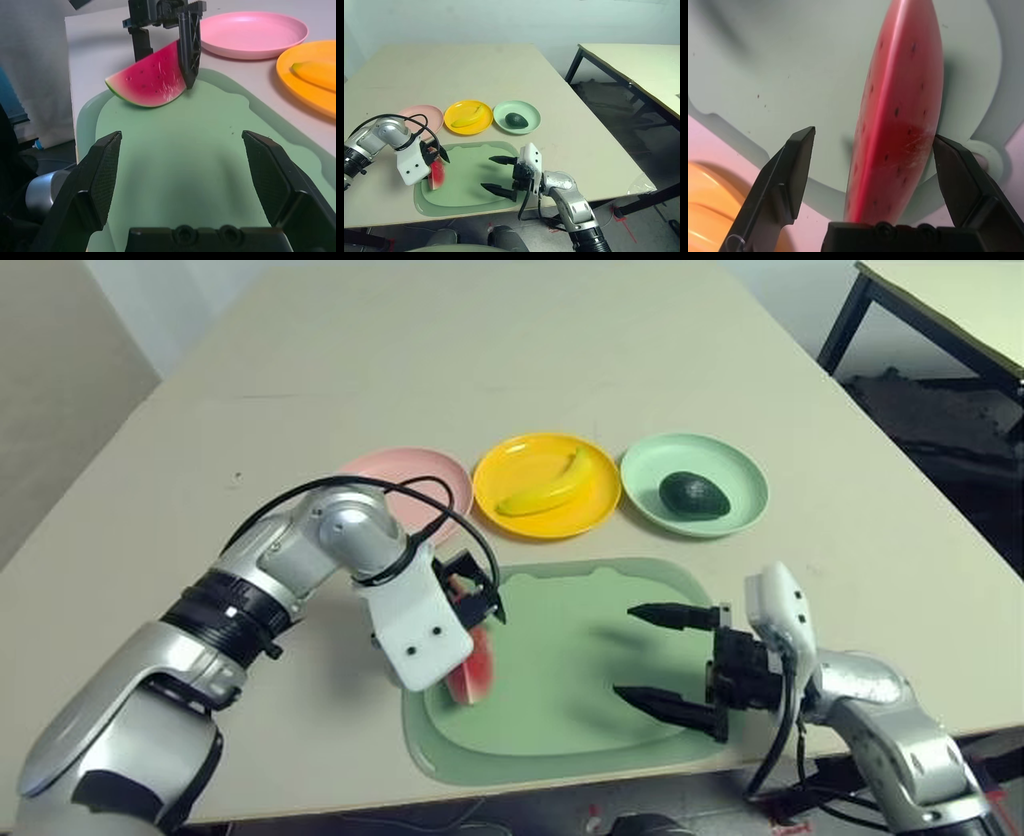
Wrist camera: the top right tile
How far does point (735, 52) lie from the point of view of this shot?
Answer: approximately 17.4 cm
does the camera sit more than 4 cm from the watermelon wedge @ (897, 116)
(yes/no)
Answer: yes
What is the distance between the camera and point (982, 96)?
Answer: approximately 11.9 cm
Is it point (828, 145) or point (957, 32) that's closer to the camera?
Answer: point (957, 32)
